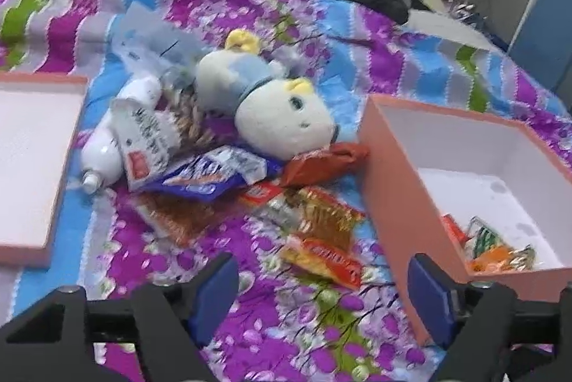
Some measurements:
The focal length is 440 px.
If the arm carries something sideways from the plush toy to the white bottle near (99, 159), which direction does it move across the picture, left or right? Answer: Left.
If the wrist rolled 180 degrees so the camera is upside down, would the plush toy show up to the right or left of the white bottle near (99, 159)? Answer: Left.
